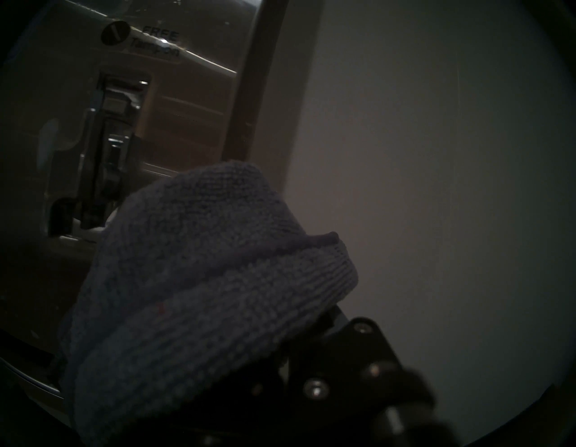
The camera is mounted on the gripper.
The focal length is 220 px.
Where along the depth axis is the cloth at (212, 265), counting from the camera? Roughly 0.061 meters from the viewpoint.
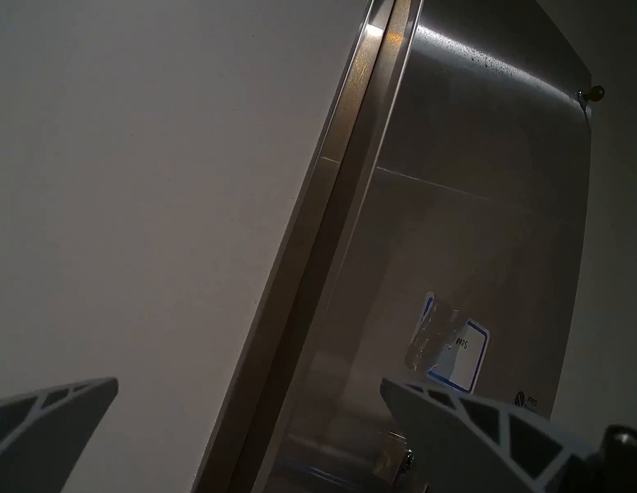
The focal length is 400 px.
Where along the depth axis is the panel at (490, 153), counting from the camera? Roughly 0.360 meters from the viewpoint.
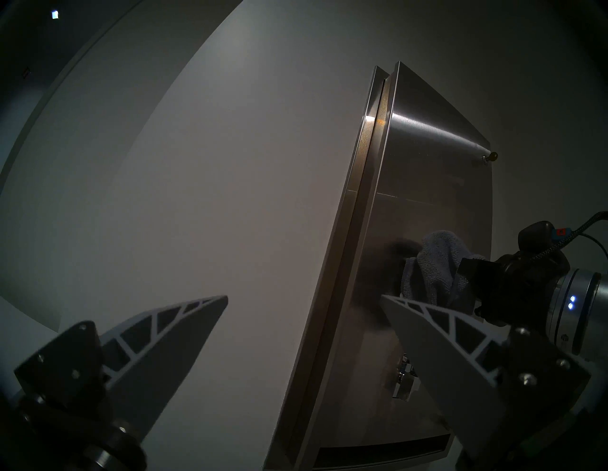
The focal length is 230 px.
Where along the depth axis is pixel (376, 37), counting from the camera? Roughly 0.454 meters from the viewpoint.
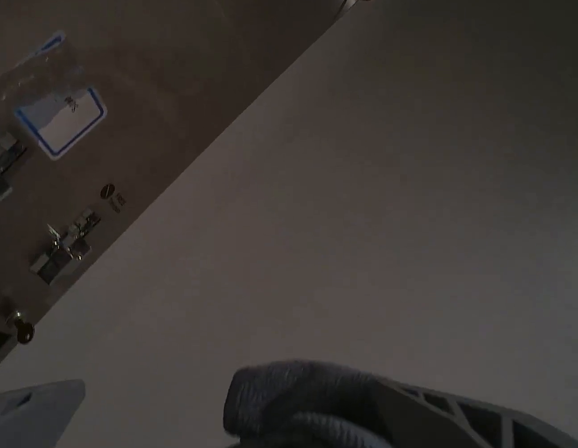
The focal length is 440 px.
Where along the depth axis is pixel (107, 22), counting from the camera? Roughly 0.282 meters from the viewpoint.
